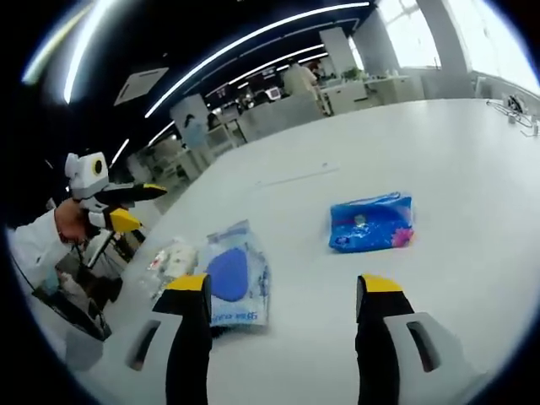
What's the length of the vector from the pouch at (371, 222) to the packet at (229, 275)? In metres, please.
Best guess: 0.235 metres.
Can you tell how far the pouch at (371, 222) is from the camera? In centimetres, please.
Maybe 24.4 centimetres.
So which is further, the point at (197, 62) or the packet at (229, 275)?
The point at (197, 62) is the farther one.
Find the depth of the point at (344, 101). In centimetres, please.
254.9 centimetres or so.
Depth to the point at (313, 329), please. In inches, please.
It's 6.4 inches away.
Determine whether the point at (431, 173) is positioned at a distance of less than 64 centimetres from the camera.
Yep
